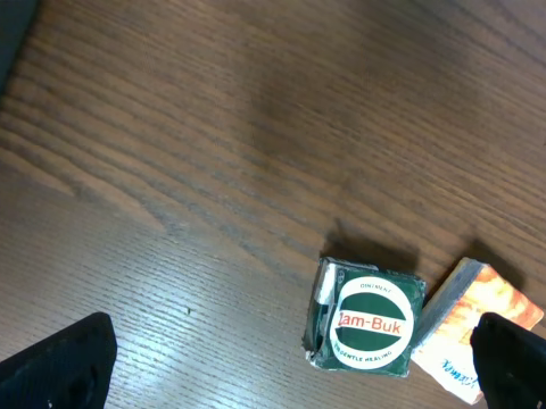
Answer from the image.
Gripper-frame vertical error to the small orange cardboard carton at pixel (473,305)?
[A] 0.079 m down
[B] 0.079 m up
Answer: A
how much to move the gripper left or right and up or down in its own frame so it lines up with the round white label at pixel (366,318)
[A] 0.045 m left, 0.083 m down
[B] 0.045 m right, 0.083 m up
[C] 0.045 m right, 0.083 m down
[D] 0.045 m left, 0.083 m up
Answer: C
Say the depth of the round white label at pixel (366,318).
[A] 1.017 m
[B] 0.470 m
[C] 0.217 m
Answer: C
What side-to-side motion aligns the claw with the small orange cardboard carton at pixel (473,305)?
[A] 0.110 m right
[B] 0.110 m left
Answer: A
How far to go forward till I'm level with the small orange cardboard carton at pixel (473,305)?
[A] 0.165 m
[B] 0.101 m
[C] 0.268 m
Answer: B
